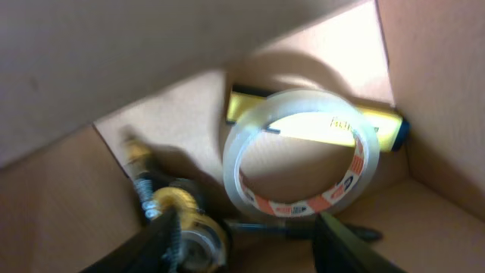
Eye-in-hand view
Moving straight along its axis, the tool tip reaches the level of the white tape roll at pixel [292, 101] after 5 centimeters.
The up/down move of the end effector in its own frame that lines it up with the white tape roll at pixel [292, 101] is 3 centimeters up.
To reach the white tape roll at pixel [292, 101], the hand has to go right.
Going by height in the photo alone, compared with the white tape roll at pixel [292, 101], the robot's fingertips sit lower.
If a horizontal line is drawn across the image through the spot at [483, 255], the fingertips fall above it.
